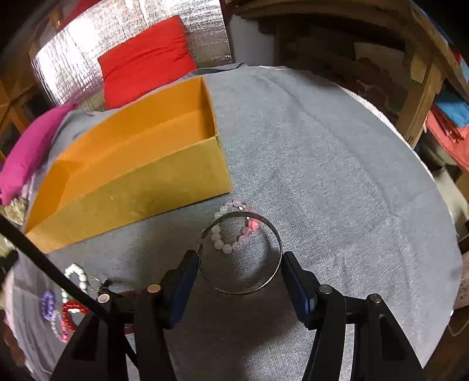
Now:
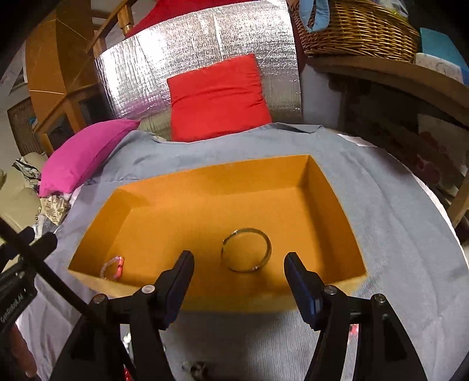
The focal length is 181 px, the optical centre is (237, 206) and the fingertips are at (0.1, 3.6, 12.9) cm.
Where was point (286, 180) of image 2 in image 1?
[186, 105]
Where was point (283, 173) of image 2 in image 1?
[182, 100]
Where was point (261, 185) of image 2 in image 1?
[164, 116]
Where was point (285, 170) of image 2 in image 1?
[183, 96]
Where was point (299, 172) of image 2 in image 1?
[196, 95]
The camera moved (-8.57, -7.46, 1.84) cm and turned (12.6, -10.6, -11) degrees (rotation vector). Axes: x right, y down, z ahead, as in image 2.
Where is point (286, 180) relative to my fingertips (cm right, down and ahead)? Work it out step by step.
In image 1: (186, 105)
Lens distortion: too large to triangulate
Estimated depth ≈ 28.3 cm
Right of the camera ≈ 7.9 cm
Down from the camera ≈ -4.3 cm
Offset = (right, down, depth) - fingertips = (7.9, -4.3, 28.3) - (0.1, 3.6, 12.9) = (7.8, -7.9, 15.4) cm
Between the fingers? no
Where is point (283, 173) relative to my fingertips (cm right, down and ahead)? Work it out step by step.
In image 1: (182, 100)
Lens distortion: too large to triangulate
Estimated depth ≈ 27.5 cm
Right of the camera ≈ 7.2 cm
Down from the camera ≈ -5.2 cm
Offset = (right, down, depth) - fingertips = (7.2, -5.2, 27.5) - (0.1, 3.6, 12.9) = (7.1, -8.8, 14.6) cm
Between the fingers? no
